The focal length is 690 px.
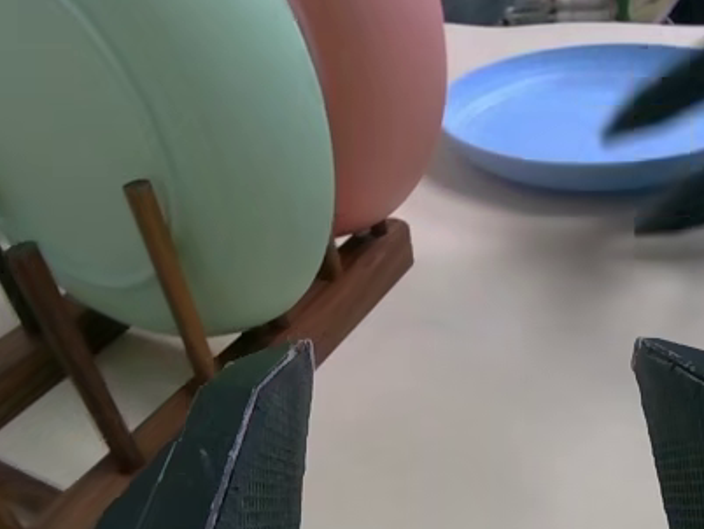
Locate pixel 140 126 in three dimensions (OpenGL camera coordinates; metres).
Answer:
(-0.055, 0.036, -0.189)

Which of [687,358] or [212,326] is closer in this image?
[687,358]

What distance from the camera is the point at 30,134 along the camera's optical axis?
220mm

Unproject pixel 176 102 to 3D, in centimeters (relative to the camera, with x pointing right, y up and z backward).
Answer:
(-4.4, 4.1, -18.0)

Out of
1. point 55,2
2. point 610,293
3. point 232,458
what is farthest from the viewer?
point 610,293

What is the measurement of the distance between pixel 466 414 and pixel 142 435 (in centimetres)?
11.0

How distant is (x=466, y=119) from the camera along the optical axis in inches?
18.35

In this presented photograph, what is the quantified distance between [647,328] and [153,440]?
187 millimetres

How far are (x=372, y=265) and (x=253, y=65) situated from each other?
135 millimetres

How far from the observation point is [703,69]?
0.937 feet

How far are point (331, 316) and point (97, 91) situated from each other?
12.4 cm

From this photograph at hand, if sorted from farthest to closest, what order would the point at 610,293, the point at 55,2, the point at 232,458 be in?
the point at 610,293 > the point at 55,2 > the point at 232,458

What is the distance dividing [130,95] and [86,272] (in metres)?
0.09

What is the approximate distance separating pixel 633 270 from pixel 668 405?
22.1 cm

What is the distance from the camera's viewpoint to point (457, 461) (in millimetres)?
223

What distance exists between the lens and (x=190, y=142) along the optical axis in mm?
186

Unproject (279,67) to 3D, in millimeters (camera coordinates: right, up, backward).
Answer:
(-18, 50, -181)

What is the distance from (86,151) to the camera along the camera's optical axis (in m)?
0.21

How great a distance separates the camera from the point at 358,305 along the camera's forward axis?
294 mm

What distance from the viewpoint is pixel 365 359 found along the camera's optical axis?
0.924 ft

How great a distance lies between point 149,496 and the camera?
67mm

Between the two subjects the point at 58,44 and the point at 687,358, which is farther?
the point at 58,44

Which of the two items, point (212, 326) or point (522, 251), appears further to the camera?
point (522, 251)
